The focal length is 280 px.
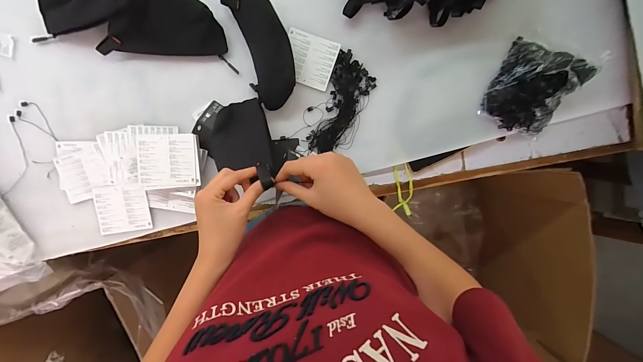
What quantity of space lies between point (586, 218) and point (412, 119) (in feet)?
1.794

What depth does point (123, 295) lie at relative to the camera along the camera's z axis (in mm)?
721

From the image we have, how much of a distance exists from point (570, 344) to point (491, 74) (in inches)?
32.41

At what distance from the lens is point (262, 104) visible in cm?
50.7

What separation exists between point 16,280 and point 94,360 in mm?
599

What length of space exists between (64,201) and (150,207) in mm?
162

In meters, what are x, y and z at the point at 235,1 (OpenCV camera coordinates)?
(-0.149, -0.311, 0.484)

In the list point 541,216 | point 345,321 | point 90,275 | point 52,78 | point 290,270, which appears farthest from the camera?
point 541,216

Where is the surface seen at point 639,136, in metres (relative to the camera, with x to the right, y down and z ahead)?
(0.563, -0.080, 0.496)

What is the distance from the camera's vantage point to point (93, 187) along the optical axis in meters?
0.516

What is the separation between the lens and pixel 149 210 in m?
0.527

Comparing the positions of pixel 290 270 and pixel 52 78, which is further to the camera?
pixel 52 78

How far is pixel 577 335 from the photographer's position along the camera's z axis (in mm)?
779

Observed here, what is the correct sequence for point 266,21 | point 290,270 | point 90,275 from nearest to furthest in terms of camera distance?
point 290,270
point 266,21
point 90,275

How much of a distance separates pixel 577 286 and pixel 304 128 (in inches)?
32.78

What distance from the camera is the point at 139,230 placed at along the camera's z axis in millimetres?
531

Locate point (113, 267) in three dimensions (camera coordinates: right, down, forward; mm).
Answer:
(-570, 238, 766)

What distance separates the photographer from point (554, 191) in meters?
0.759

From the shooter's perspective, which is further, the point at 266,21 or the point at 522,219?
the point at 522,219

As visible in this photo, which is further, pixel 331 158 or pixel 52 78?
pixel 52 78

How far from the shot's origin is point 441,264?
0.361 meters

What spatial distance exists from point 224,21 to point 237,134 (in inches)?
7.95

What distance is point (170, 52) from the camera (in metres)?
0.504
